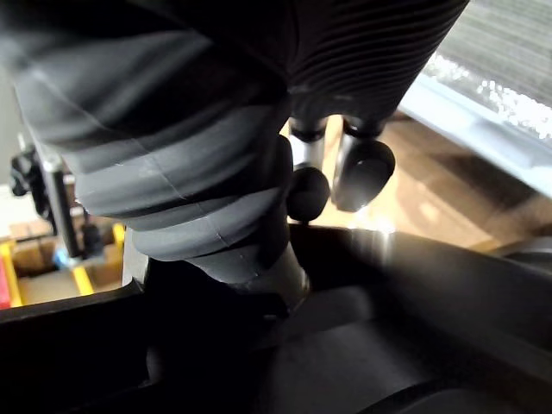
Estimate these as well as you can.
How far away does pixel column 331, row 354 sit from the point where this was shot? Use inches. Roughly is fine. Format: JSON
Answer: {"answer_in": 5}
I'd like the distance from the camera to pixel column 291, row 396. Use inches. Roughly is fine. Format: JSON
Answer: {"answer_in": 4}
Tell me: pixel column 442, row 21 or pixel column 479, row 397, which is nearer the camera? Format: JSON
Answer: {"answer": "pixel column 442, row 21"}
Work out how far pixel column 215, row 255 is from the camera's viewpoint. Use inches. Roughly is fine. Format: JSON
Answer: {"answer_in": 3}
